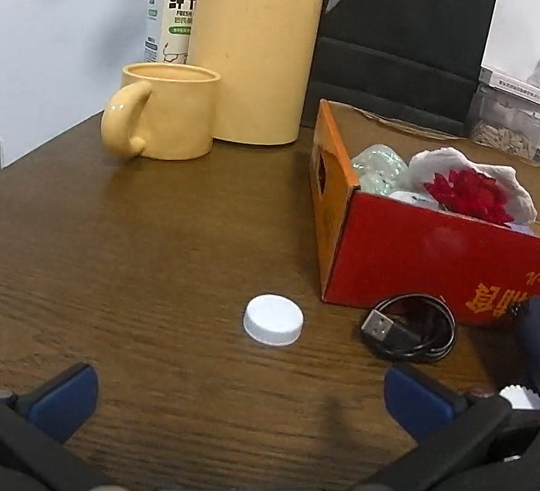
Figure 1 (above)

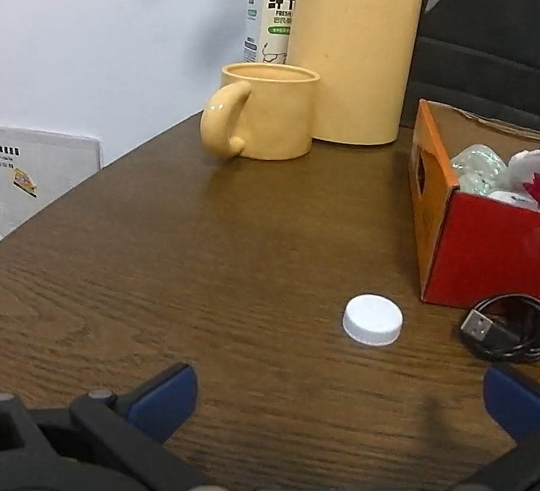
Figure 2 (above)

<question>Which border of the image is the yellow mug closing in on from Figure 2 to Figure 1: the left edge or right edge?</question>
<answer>Left edge</answer>
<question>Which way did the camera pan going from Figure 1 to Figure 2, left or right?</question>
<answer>Left</answer>
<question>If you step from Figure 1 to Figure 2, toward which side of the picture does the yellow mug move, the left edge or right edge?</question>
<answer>Right edge</answer>
